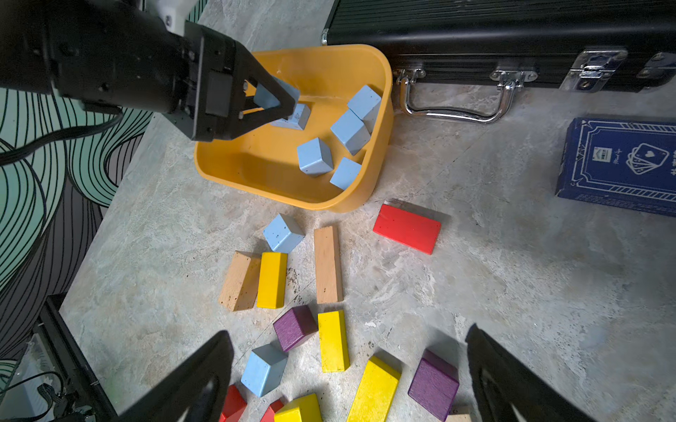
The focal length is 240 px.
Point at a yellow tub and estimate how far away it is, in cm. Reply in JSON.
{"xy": [252, 163], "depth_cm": 34.1}
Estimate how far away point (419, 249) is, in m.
0.220
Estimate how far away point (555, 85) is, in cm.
21.5
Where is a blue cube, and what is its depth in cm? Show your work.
Location: (261, 377)
Endpoints: (247, 363), (281, 376)
Size in pixels = sqrt((281 - 247)^2 + (376 - 363)^2) = 36 px
Real size ≈ 3.8 cm
Distance = focal length * real size / size in pixels = 240 * 3.8 / 36 = 25.3 cm
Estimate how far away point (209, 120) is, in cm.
16.7
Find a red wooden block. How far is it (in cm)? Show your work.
Location: (402, 226)
Endpoints: (377, 218), (436, 239)
Size in pixels = sqrt((436 - 377)^2 + (239 - 218)^2) = 63 px
Real size ≈ 5.8 cm
Distance = focal length * real size / size in pixels = 240 * 5.8 / 63 = 22.1 cm
